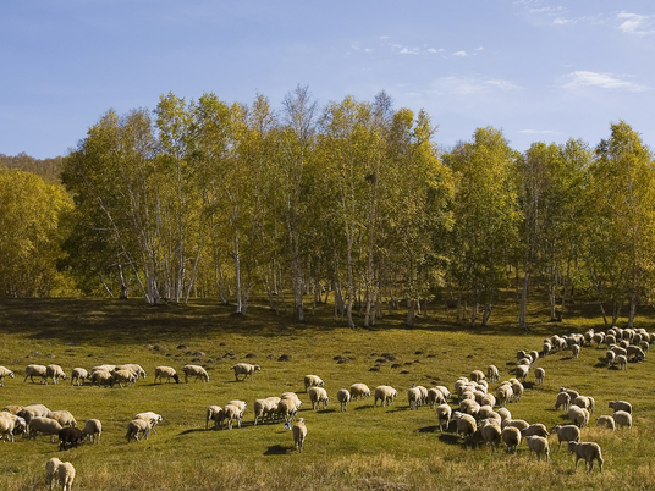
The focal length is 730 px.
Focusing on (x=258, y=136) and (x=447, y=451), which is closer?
(x=447, y=451)

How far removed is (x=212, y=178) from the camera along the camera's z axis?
2599 inches

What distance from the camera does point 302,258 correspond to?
6701cm

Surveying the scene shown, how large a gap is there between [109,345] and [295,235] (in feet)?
62.7

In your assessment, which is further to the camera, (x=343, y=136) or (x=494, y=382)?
(x=343, y=136)

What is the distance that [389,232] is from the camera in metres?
64.0

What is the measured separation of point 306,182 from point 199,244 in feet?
43.0

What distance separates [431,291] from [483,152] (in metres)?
15.3

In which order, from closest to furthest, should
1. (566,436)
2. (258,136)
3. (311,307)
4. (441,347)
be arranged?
(566,436), (441,347), (258,136), (311,307)

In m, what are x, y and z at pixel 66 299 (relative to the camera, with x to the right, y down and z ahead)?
(-25.07, 5.21, 69.42)

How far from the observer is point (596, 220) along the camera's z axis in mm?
74170

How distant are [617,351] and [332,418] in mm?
26076

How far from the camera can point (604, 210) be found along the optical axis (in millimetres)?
71957

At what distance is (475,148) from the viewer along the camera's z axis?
79293 mm

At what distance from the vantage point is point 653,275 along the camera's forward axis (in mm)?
68223

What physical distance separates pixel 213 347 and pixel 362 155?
2162 cm

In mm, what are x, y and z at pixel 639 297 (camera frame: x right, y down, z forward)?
(29061, 4810, 70125)

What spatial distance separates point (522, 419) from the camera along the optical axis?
29.0m

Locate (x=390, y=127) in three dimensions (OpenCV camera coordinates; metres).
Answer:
(5.54, -10.49, 65.27)

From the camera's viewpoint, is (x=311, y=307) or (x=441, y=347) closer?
(x=441, y=347)

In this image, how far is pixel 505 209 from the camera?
230ft

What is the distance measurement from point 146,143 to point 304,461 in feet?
164

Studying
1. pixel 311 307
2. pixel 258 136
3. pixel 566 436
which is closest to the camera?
pixel 566 436
